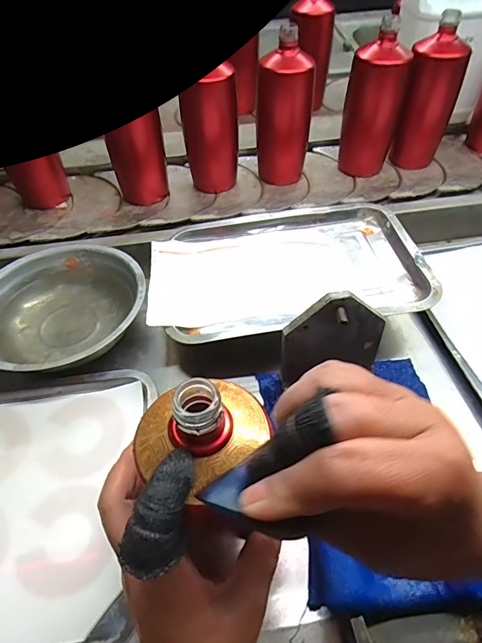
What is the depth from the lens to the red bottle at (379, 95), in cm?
63.8
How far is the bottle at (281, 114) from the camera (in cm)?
62.3
